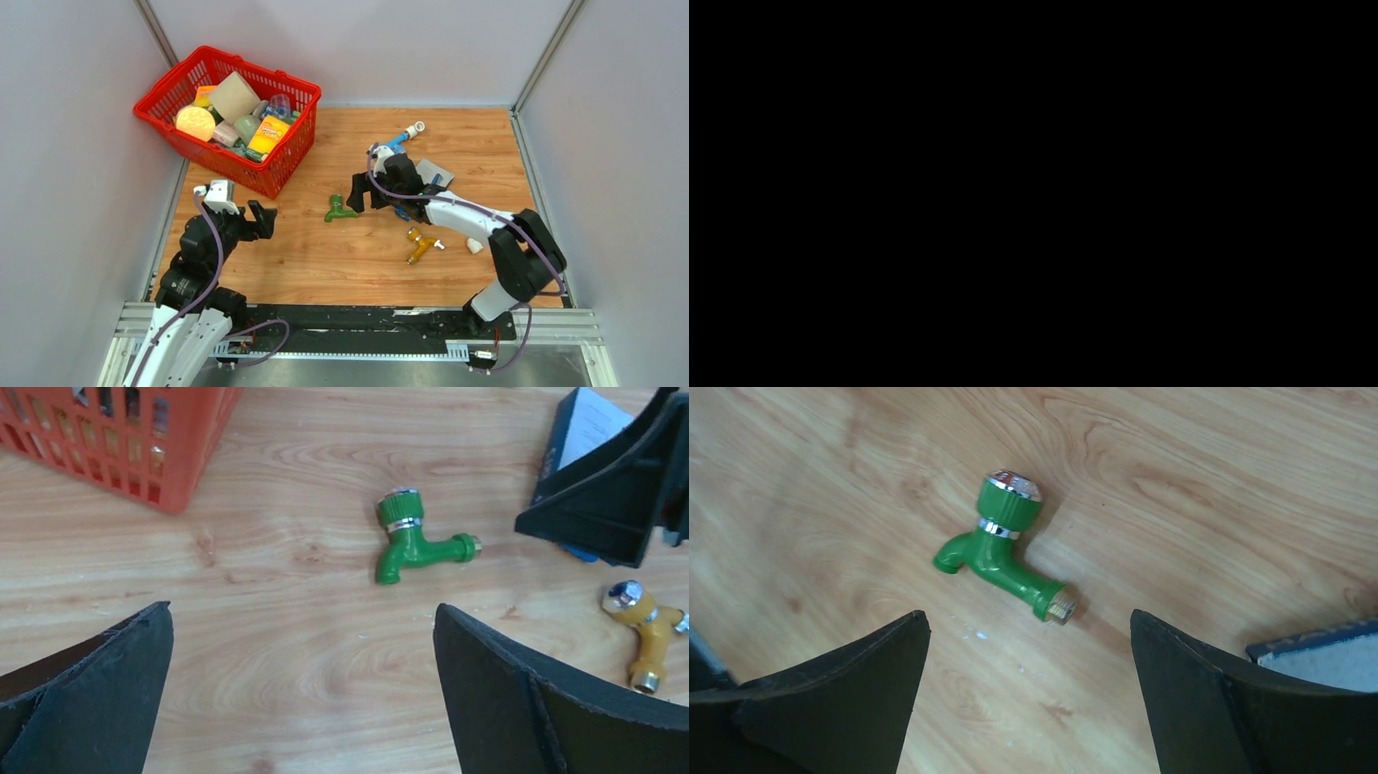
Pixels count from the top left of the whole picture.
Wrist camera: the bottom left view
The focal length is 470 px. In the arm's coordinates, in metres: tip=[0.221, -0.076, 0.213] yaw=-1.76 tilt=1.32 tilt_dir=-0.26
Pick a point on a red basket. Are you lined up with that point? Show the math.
Red basket: pixel (198, 426)
Going straight down, the gripper lands at: (229, 697)
Offset right in the picture ≈ -0.041 m
Offset up in the picture ≈ 0.118 m
Picture right, in the arm's axes = (cos(yaw), sin(yaw)) = (cos(-1.76), sin(-1.76)) = (-0.188, -0.982)
Picture up, in the arm's axes = (-sin(yaw), cos(yaw)) = (0.982, -0.188)
Move = offset right × picture right + offset up × picture up = -0.041 × (-0.188, -0.982) + 0.118 × (0.982, -0.188) = (0.124, 0.018) m
Target = tip + move = (0.221, -0.076) + (0.124, 0.018) = (0.345, -0.058) m
Length of the move = √(0.124² + 0.018²) = 0.125 m
Lined up (within 0.02 m)? 0.125 ≥ 0.02, so no
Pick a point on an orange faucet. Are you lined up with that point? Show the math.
Orange faucet: pixel (646, 625)
Going straight down, the gripper lands at: (229, 697)
Offset right in the picture ≈ 0.393 m
Offset up in the picture ≈ 0.078 m
Picture right, in the arm's axes = (cos(yaw), sin(yaw)) = (cos(-1.76), sin(-1.76)) = (-0.188, -0.982)
Picture up, in the arm's axes = (-sin(yaw), cos(yaw)) = (0.982, -0.188)
Move = offset right × picture right + offset up × picture up = 0.393 × (-0.188, -0.982) + 0.078 × (0.982, -0.188) = (0.003, -0.401) m
Target = tip + move = (0.221, -0.076) + (0.003, -0.401) = (0.224, -0.477) m
Length of the move = √(0.003² + (-0.401)²) = 0.401 m
Lined up (within 0.02 m)? 0.401 ≥ 0.02, so no
